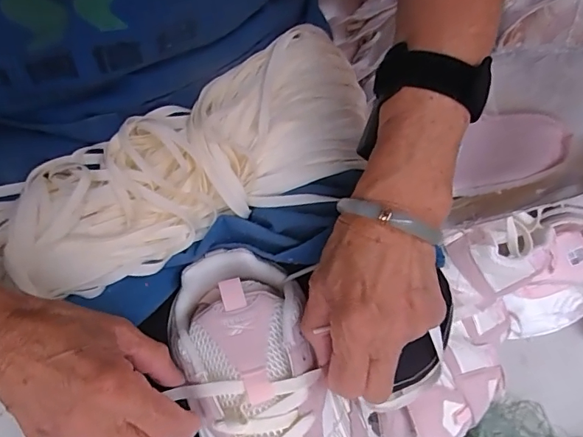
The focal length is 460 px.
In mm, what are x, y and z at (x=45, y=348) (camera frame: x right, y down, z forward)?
(-135, 71, 244)

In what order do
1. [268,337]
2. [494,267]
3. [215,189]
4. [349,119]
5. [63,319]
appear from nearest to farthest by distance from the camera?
[63,319] < [268,337] < [215,189] < [349,119] < [494,267]

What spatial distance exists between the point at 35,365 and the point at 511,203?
334mm

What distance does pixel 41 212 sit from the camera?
1.023 ft

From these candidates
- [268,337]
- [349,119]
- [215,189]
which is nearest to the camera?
[268,337]

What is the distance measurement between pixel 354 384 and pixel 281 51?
0.26m

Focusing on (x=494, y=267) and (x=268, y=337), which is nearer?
(x=268, y=337)

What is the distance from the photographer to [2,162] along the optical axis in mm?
337

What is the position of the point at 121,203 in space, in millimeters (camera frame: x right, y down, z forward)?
(-125, -11, 329)

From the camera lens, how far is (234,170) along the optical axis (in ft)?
1.17

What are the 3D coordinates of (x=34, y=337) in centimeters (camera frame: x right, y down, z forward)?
(-14.1, 6.5, 24.4)

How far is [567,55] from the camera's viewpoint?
373mm

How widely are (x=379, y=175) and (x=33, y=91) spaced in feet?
0.74

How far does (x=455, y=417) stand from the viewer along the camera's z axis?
20.40 inches

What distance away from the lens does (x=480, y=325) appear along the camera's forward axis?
57.9cm

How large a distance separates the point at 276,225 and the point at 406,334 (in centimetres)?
13.3

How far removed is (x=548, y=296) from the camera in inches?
28.42

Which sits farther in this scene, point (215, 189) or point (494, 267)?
point (494, 267)

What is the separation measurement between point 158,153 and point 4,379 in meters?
0.18

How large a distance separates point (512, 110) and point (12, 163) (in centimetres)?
41.2

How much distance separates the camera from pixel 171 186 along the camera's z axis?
341 mm

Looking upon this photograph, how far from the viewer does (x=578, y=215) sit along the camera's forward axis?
0.65 meters

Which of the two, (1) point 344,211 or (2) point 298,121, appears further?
(2) point 298,121
